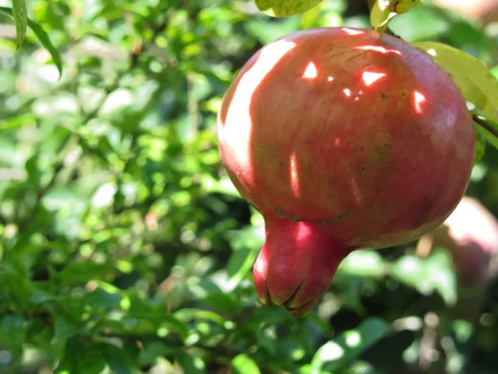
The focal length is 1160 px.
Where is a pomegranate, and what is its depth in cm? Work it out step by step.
Position in the image: (342, 152)
Edge pixels: (260, 297), (404, 42)
Size in pixels = √((404 − 260)² + (297 − 42)²) = 293 px
Actual size ≈ 9.8 cm
Distance = focal length × actual size ÷ size in pixels = 1160 × 9.8 ÷ 293 = 38.8 cm
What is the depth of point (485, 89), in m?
0.42
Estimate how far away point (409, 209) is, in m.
0.38
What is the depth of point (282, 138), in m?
0.38
